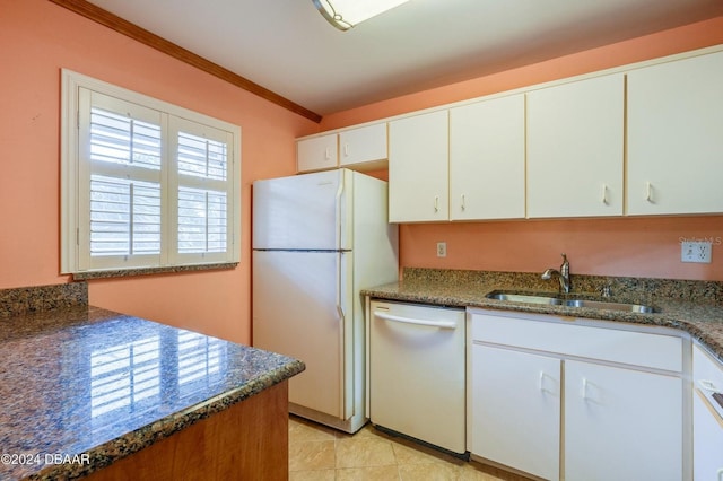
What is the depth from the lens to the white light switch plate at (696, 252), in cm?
167.1
